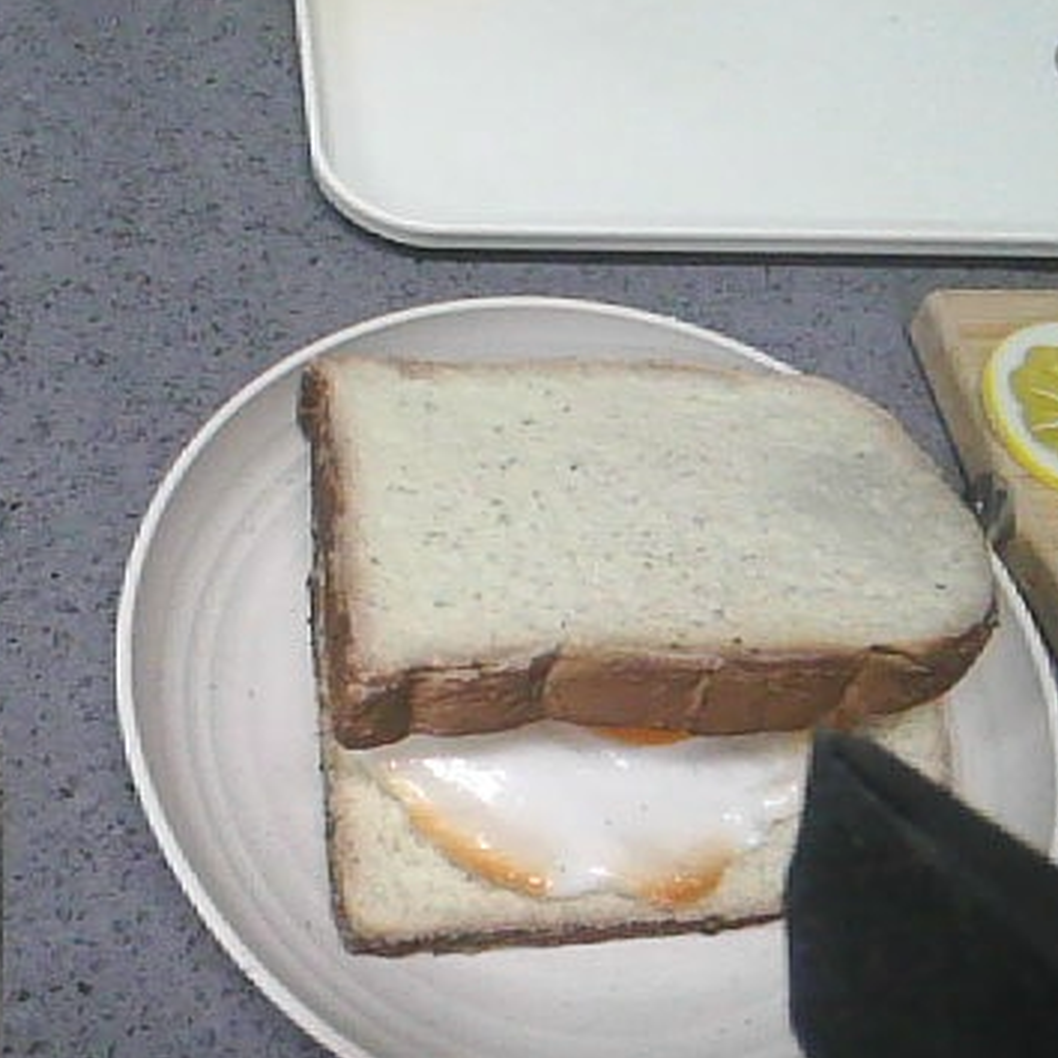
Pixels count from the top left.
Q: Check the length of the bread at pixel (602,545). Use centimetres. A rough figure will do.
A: The longest measurement of the bread at pixel (602,545) is around 14 cm.
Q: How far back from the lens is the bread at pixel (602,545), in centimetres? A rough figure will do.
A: The bread at pixel (602,545) is at a depth of 30 cm.
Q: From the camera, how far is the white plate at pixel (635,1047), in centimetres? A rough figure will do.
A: The depth of the white plate at pixel (635,1047) is 29 cm.
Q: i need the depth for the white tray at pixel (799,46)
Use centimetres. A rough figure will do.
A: Along the camera's viewing axis, the white tray at pixel (799,46) is 49 cm out.
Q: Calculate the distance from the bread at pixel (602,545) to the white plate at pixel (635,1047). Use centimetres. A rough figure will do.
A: A string stretched from the bread at pixel (602,545) to the white plate at pixel (635,1047) would measure 10 cm.
